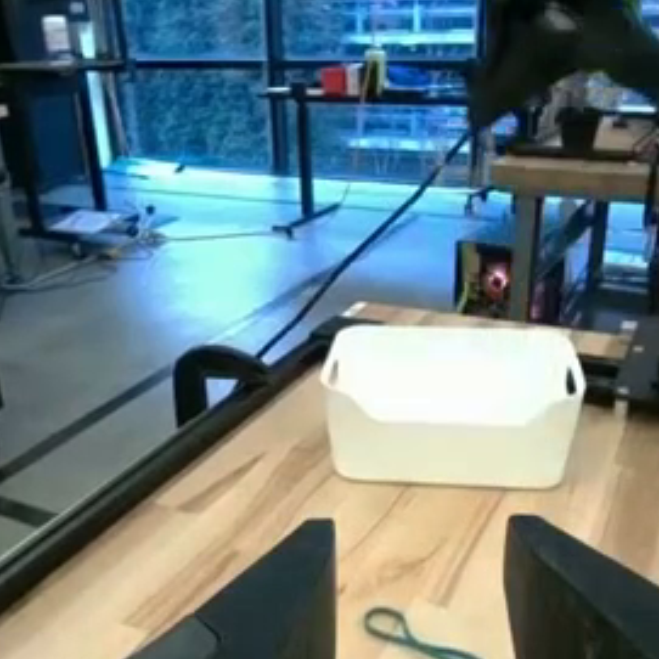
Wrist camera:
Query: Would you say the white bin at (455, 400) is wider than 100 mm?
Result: Yes
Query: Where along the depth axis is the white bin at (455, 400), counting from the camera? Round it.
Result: 26 in
